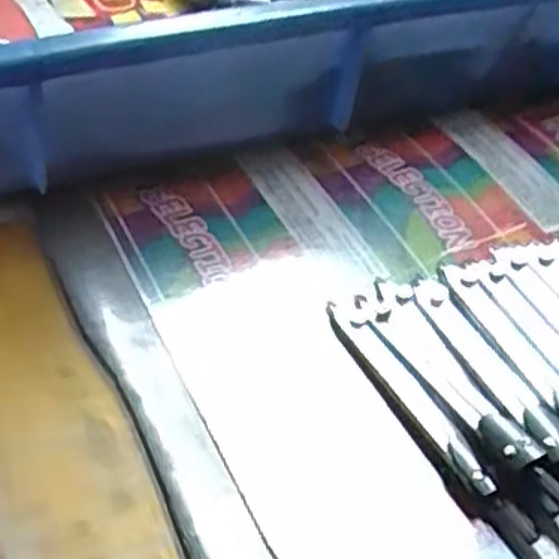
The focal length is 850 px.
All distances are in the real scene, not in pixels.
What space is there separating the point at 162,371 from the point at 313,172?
0.137 metres

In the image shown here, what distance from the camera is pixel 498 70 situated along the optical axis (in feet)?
1.449

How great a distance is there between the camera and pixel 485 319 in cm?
33.8

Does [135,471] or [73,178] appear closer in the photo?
[135,471]

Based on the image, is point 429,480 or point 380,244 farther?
point 380,244

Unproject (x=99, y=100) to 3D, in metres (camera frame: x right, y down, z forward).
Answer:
(-0.071, -0.071, 0.334)

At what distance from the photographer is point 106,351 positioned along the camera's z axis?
30.8 centimetres

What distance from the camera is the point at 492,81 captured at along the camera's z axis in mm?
445

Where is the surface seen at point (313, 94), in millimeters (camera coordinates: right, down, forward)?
(15, -86, 398)

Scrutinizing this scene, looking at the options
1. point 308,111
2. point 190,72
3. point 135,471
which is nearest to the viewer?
point 135,471

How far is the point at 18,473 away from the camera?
0.889 feet

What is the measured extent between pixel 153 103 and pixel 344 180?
100mm

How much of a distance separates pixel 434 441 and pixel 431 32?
194 mm

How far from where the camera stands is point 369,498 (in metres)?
0.284

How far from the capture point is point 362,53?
1.259 feet

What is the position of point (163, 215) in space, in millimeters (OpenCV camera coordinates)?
(-51, -28, 368)

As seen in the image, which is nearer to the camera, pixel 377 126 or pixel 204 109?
pixel 204 109

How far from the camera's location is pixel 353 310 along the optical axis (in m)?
0.340

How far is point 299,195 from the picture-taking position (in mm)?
386

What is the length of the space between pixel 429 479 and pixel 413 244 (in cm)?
11.8

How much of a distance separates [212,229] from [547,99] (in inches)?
8.24

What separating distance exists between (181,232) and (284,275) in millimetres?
50

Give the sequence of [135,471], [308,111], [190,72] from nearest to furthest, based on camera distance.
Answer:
[135,471] → [190,72] → [308,111]
